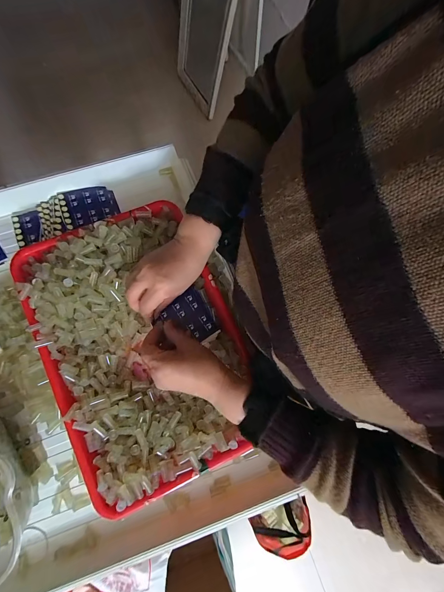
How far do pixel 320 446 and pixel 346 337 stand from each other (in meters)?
0.146

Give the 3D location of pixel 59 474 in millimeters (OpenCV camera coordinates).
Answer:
(-235, 258, 342)

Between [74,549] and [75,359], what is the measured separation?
0.269m

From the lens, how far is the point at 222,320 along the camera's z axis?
39.2 cm

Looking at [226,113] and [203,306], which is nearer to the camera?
[203,306]

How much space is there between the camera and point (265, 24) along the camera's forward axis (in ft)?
4.151

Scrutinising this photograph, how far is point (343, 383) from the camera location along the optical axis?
189 mm

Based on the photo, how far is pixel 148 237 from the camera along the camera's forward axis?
386 millimetres

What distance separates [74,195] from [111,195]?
6.1 cm

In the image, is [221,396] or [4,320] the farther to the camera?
[4,320]

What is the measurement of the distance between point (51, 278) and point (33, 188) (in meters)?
0.181

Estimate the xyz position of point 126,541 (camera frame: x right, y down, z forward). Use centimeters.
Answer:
(-13.3, 34.0, 32.8)

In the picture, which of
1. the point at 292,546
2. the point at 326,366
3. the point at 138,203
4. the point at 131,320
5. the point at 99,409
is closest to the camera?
the point at 326,366

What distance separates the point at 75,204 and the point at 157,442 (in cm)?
39.9

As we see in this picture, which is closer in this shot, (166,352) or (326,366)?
(326,366)

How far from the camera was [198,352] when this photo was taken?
32.2 cm

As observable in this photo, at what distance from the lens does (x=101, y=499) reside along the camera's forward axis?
305 mm

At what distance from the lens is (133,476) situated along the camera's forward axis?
12.06 inches

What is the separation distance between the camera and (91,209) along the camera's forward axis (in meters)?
0.429

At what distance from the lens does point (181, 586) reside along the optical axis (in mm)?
841

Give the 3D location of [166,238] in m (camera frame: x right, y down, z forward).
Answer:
(-0.087, -0.088, 0.398)

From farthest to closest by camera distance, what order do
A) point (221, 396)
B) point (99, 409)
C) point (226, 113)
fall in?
point (226, 113) → point (99, 409) → point (221, 396)

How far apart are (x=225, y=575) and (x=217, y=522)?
0.892 meters
